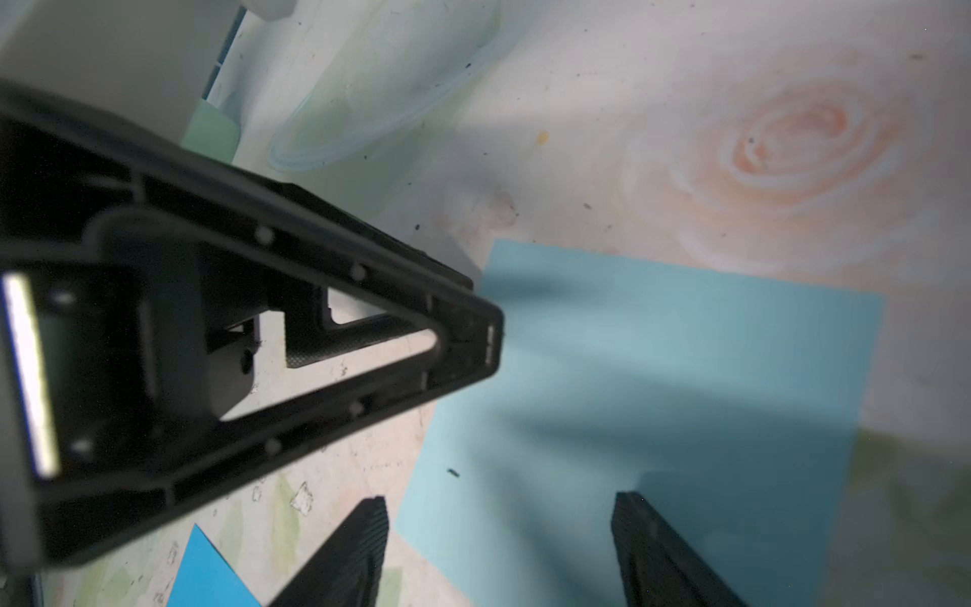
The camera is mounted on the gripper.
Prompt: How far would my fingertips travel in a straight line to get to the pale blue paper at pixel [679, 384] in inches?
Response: 2.5

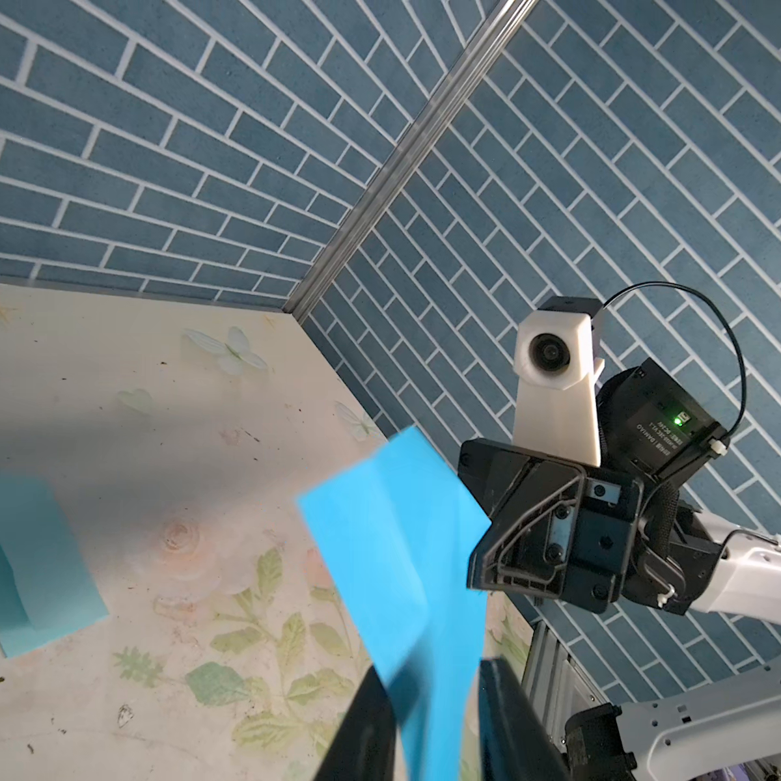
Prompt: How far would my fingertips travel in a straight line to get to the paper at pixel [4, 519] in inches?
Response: 15.1

